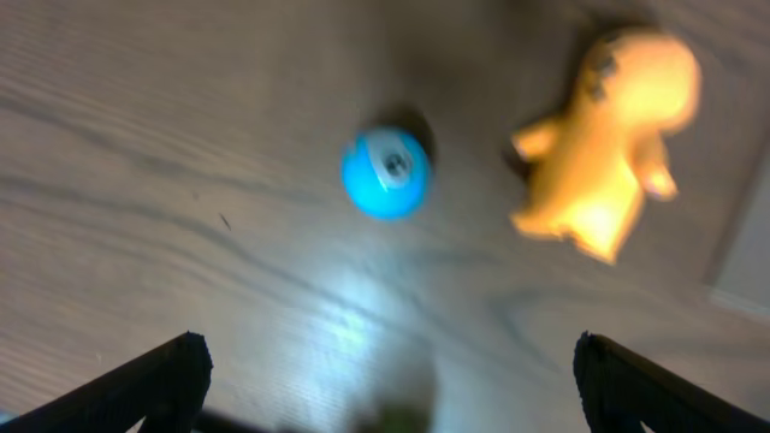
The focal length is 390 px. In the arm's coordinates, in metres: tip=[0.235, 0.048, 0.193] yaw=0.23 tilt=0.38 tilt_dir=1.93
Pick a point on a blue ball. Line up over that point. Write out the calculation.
Blue ball: pixel (386, 166)
Where the gripper would land: (400, 239)
Offset right in the image ≈ -0.007 m
Offset up in the image ≈ 0.053 m
Image right, in the arm's axes = (cos(yaw), sin(yaw)) = (cos(0.23), sin(0.23)) = (0.974, 0.228)
Image up, in the arm's axes = (-sin(yaw), cos(yaw)) = (-0.228, 0.974)
Move = offset right × image right + offset up × image up = -0.007 × (0.974, 0.228) + 0.053 × (-0.228, 0.974) = (-0.019, 0.050) m
New position = tip + move = (0.235, 0.048) + (-0.019, 0.050) = (0.216, 0.098) m
Length of the move = √((-0.019)² + 0.050²) = 0.053 m
Already lined up (within 0.02 m)? 0.053 ≥ 0.02, so no
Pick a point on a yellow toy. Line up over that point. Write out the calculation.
Yellow toy: pixel (594, 148)
Where the gripper would land: (400, 239)
Offset right in the image ≈ 0.117 m
Offset up in the image ≈ 0.064 m
Image right, in the arm's axes = (cos(yaw), sin(yaw)) = (cos(0.23), sin(0.23)) = (0.974, 0.228)
Image up, in the arm's axes = (-sin(yaw), cos(yaw)) = (-0.228, 0.974)
Move = offset right × image right + offset up × image up = 0.117 × (0.974, 0.228) + 0.064 × (-0.228, 0.974) = (0.099, 0.089) m
New position = tip + move = (0.235, 0.048) + (0.099, 0.089) = (0.334, 0.137) m
Length of the move = √(0.099² + 0.089²) = 0.133 m
Already lined up (within 0.02 m)? 0.133 ≥ 0.02, so no
